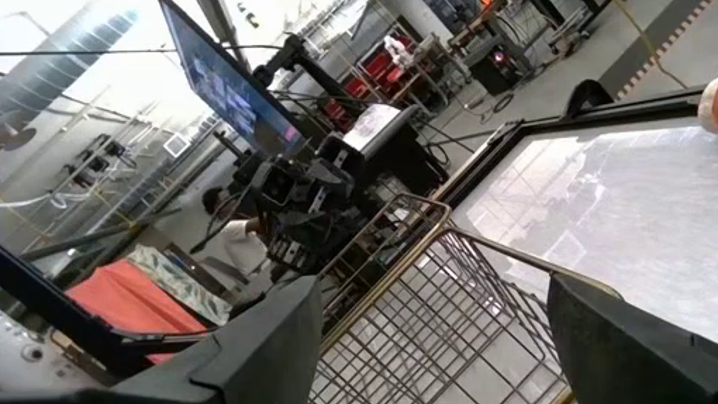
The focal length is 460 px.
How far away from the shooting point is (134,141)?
419.4 cm

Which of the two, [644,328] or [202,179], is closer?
[644,328]

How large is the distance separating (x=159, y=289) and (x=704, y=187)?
3625mm

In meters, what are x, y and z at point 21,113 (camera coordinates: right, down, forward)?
(-2.158, -0.565, 3.137)

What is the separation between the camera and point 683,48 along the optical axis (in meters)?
2.54

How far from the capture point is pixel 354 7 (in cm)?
429.9

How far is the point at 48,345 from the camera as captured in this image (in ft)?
11.85

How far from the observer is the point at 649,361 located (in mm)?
65

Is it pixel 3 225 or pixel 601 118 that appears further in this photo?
pixel 3 225

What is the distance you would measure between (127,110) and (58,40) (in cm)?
105.6

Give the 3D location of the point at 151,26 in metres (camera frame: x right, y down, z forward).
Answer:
(-1.497, -1.273, 3.505)

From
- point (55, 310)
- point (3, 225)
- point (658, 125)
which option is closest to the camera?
point (658, 125)

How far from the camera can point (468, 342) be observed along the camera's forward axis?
0.40m

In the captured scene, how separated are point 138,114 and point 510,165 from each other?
413.6cm

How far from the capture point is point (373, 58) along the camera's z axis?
14.173 feet

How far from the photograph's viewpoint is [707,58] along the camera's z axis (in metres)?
2.22

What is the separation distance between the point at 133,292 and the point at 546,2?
426.7cm

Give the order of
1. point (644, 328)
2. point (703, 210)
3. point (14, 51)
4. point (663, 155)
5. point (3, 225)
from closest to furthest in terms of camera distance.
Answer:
1. point (644, 328)
2. point (703, 210)
3. point (663, 155)
4. point (14, 51)
5. point (3, 225)

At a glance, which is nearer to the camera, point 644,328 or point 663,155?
point 644,328

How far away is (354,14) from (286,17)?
0.61m

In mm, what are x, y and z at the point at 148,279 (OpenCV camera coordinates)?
(-1547, 577, 3498)

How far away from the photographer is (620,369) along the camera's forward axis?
0.07 metres

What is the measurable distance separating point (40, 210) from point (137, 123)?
1.07m
